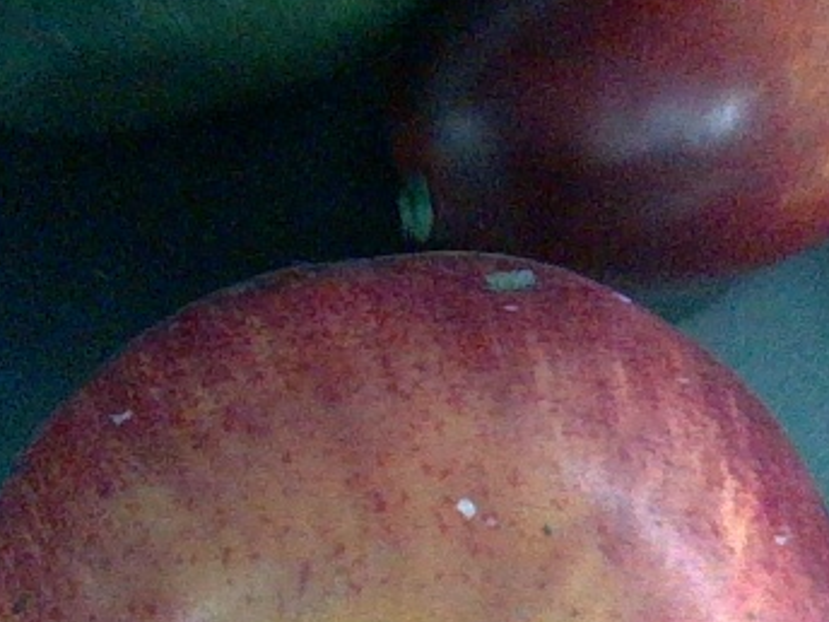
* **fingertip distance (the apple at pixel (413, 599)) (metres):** 0.045
